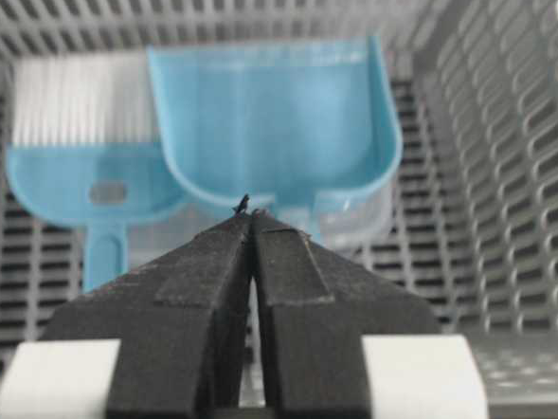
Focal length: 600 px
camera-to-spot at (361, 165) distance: 39.5 cm
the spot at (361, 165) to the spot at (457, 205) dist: 7.4 cm
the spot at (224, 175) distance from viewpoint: 39.2 cm
